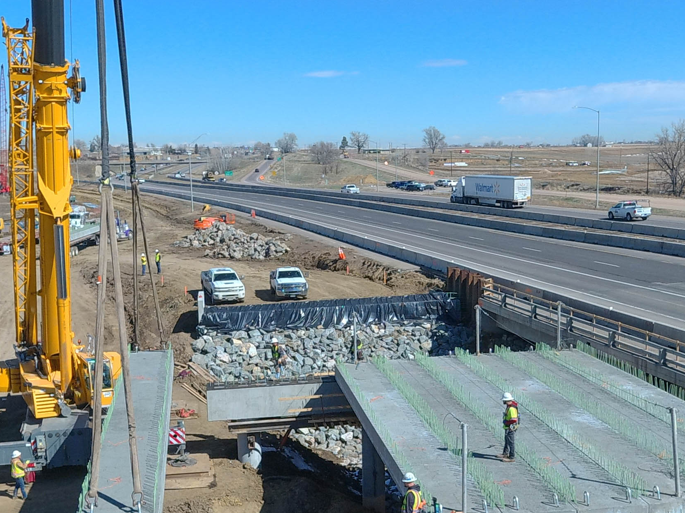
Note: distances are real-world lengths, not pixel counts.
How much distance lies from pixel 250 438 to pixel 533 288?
589 inches

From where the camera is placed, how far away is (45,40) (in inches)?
757

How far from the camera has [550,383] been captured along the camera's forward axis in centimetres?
2227

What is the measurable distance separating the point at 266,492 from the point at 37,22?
13.7 m

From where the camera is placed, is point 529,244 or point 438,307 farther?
point 529,244

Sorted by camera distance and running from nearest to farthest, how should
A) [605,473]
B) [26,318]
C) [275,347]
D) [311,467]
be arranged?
[605,473]
[26,318]
[311,467]
[275,347]

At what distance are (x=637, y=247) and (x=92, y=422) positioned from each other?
134ft

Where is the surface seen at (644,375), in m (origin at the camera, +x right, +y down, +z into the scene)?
(8.86, 3.50, 25.30)

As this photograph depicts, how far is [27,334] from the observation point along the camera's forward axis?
941 inches

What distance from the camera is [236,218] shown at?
232 feet

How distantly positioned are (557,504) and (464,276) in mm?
25698

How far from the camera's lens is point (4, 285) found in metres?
50.2

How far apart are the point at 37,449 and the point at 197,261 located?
103 ft

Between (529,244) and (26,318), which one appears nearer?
(26,318)

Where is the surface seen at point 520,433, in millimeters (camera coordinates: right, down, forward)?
(3799, 3791, 18326)

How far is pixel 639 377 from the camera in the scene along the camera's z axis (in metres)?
23.6

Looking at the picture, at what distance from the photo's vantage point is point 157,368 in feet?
90.2

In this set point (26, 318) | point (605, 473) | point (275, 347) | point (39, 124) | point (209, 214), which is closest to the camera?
point (605, 473)

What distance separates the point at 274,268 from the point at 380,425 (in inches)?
1324

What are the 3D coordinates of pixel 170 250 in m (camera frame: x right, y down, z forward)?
(-11.29, -0.33, 57.73)

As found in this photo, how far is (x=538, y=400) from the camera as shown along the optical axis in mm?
20753

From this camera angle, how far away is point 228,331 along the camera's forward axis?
38061 millimetres

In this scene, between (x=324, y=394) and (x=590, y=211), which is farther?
(x=590, y=211)
